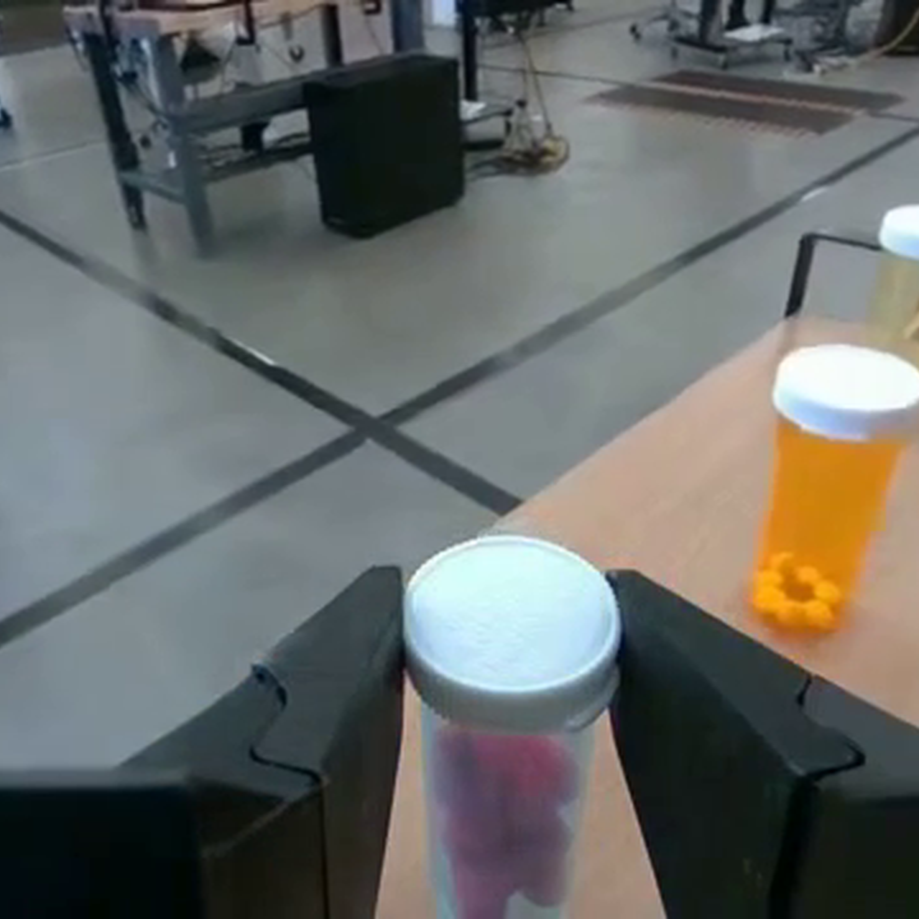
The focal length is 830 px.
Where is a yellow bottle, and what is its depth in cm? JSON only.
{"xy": [848, 391], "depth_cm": 15.5}
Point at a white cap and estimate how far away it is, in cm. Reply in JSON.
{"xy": [506, 603], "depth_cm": 9.8}
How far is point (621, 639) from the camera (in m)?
0.094
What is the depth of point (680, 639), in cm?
8.3
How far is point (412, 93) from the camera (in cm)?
294.8
